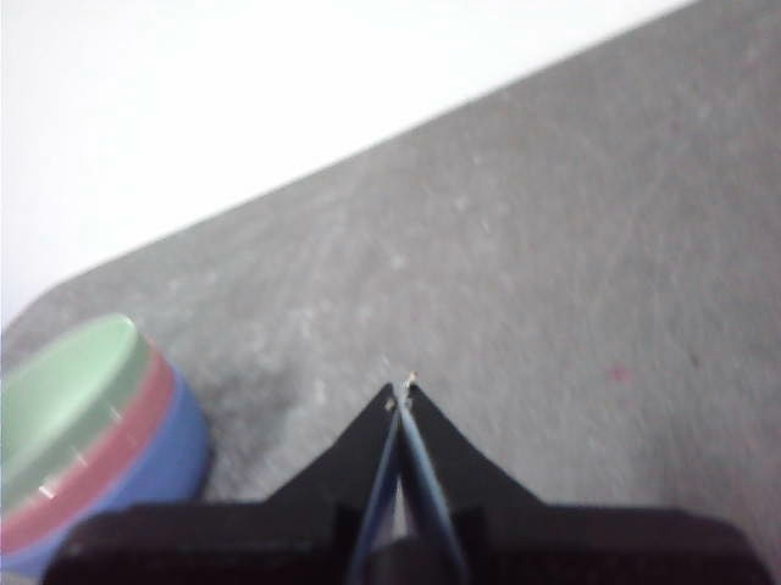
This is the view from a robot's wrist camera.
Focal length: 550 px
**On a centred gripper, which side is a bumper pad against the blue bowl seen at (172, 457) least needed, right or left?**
right

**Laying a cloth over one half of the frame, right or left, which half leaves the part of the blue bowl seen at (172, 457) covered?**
left

